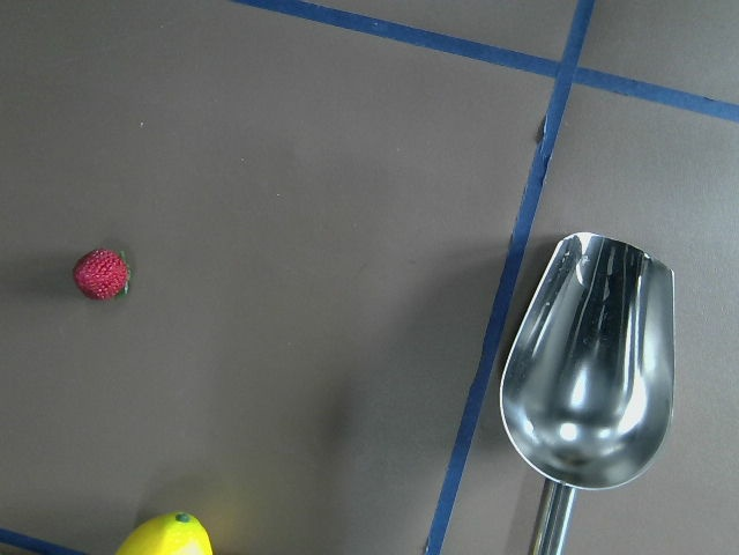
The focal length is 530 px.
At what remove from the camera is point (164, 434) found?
361mm

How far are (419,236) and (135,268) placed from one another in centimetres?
18.9

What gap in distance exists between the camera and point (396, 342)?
0.347 metres

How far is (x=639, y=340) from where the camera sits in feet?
1.009

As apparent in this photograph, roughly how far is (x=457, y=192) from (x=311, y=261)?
0.104m

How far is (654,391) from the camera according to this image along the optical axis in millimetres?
302

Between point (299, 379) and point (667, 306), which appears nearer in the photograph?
point (667, 306)

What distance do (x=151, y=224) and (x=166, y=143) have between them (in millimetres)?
54

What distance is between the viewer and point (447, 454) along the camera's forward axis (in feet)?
1.145

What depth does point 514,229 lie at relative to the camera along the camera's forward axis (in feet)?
1.105

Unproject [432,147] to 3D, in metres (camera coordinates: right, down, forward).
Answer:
(0.039, -0.081, 0.337)

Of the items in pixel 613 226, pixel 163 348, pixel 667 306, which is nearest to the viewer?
pixel 667 306

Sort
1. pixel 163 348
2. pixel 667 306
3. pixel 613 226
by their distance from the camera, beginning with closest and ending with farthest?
pixel 667 306 < pixel 613 226 < pixel 163 348

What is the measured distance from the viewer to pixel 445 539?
0.353 metres

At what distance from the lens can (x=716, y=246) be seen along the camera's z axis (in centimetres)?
33.0

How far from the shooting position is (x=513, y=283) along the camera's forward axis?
33.9 centimetres

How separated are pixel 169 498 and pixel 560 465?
256 millimetres

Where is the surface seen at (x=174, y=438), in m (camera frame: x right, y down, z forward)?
(-0.132, 0.110, 0.361)

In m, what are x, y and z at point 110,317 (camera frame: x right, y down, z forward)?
(-0.175, 0.028, 0.359)

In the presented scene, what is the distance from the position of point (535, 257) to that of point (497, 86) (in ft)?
0.359

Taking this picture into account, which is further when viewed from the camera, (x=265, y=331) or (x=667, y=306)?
(x=265, y=331)

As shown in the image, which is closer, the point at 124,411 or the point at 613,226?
the point at 613,226

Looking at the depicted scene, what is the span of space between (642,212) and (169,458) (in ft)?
1.140
